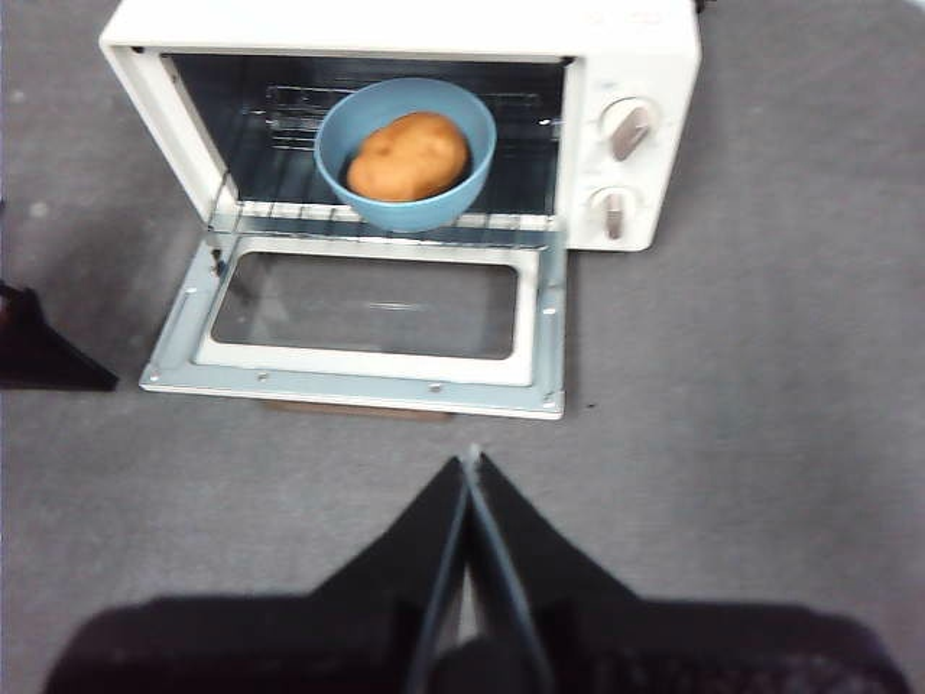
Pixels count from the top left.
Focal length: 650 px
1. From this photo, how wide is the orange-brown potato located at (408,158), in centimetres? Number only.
5.6
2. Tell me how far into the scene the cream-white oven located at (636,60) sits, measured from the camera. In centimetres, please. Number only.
36.9
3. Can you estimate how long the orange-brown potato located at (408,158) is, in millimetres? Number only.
86
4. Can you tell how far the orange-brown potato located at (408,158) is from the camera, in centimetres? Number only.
42.4
